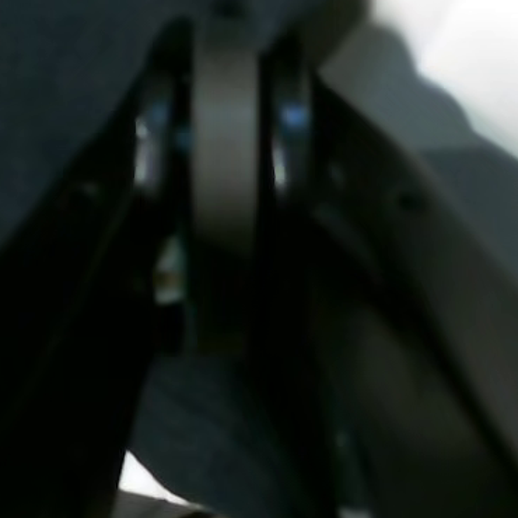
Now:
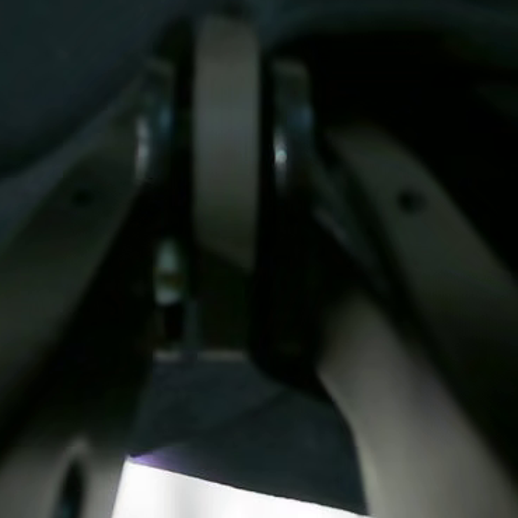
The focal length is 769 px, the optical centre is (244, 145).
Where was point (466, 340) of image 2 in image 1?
on the gripper
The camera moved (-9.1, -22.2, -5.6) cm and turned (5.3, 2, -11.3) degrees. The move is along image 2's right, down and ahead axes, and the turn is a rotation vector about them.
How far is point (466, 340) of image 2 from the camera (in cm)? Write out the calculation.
In image 1: it moves with the camera, so can't triangulate
Estimated depth ≈ 6.5 cm
